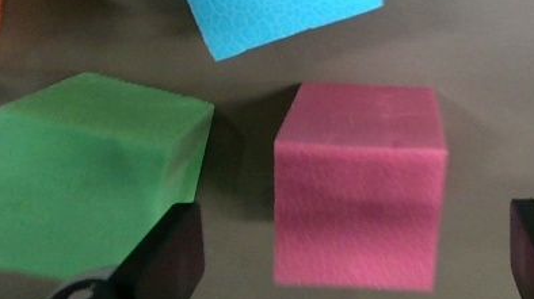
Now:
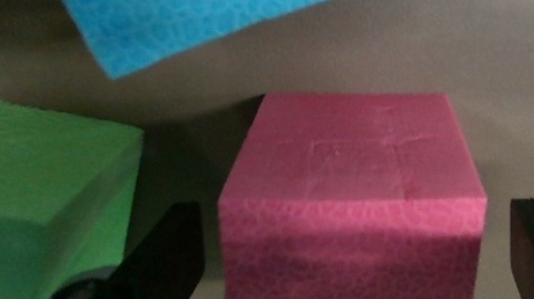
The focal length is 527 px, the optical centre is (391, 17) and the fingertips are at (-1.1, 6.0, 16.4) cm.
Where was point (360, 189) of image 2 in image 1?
[365, 142]
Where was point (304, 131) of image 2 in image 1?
[329, 106]
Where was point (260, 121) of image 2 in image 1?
[299, 98]
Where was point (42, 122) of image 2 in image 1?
[149, 95]
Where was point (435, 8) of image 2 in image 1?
[426, 26]
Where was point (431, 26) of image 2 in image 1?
[422, 38]
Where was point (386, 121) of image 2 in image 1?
[387, 103]
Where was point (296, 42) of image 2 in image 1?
[326, 47]
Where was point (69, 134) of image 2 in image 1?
[168, 103]
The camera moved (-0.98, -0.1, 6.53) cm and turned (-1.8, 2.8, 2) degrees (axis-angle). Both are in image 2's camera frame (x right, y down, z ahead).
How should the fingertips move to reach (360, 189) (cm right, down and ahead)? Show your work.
In image 1: (365, 142)
Lens distortion: small
Without the rotation = (365, 142) rotated by (1.8, -2.8, -2) degrees = (343, 126)
Shift in y = 126 − 189 = -63 px
Pixels from centre = 126 − 17 = 109 px
Depth = (focal length × move down − pixels from centre × move ahead) / shift = (527 × (-0.1) − 109 × 6.53) / (-63) = (-52.7 − 711.77) / (-63) = -764.47 / (-63) = 12.1 cm
Right of the camera = (x − centre x) × depth / focal length = (360 − 391) × 12.1 / 527 = -0.7 cm
Down from the camera = (y − centre y) × depth / focal length = (189 − 17) × 12.1 / 527 = 3.9 cm
Offset = (right, down, depth) − fingertips = (-0.7, 3.9, 12.1) − (-1.1, 6.0, 16.4) = (0.4, -2.1, -4.3) cm
Between the fingers? no
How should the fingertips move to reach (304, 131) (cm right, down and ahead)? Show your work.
In image 1: (329, 106)
Lens distortion: small
Without the rotation = (329, 106) rotated by (1.8, -2.8, -2) degrees = (306, 92)
Shift in y = 92 − 131 = -39 px
Pixels from centre = 92 − 17 = 75 px
Depth = (focal length × move down − pixels from centre × move ahead) / shift = (527 × (-0.1) − 75 × 6.53) / (-39) = (-52.7 − 489.75) / (-39) = -542.45 / (-39) = 13.9 cm
Right of the camera = (x − centre x) × depth / focal length = (304 − 391) × 13.9 / 527 = -2.3 cm
Down from the camera = (y − centre y) × depth / focal length = (131 − 17) × 13.9 / 527 = 3.0 cm
Offset = (right, down, depth) − fingertips = (-2.3, 3.0, 13.9) − (-1.1, 6.0, 16.4) = (-1.2, -3.0, -2.5) cm
Between the fingers? no
